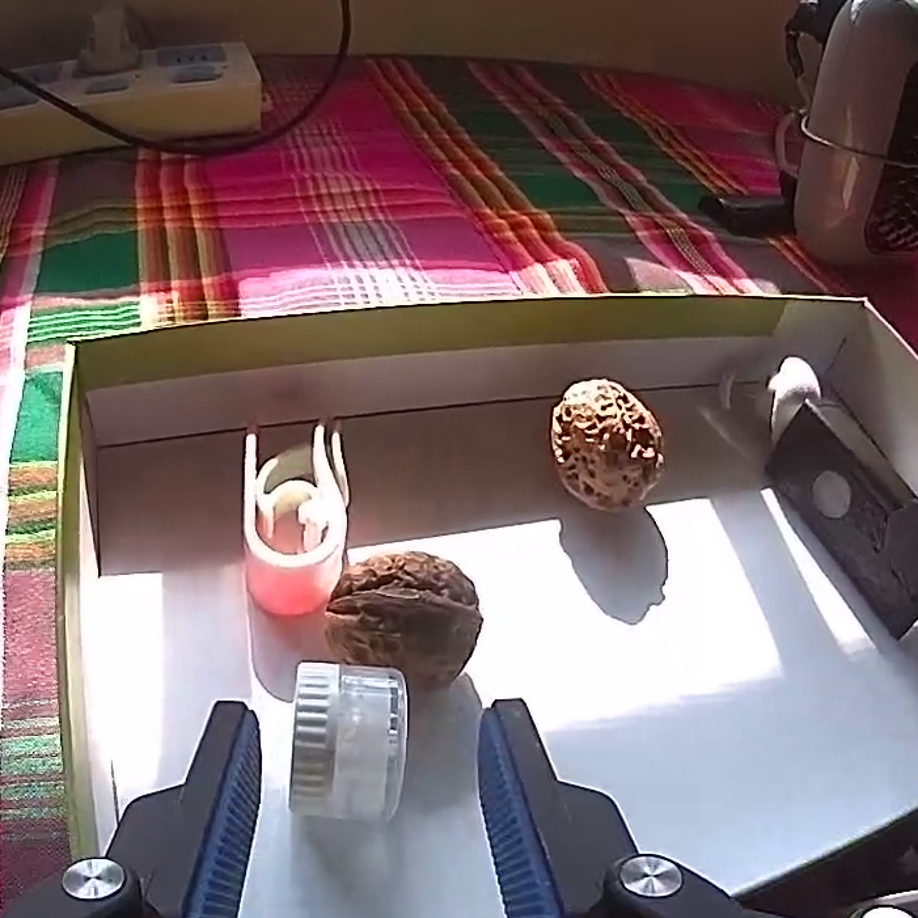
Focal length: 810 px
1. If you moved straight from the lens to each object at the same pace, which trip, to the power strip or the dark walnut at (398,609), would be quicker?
the dark walnut
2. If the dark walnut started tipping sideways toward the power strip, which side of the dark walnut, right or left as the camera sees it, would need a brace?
left
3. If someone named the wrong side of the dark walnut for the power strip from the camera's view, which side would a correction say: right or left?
left
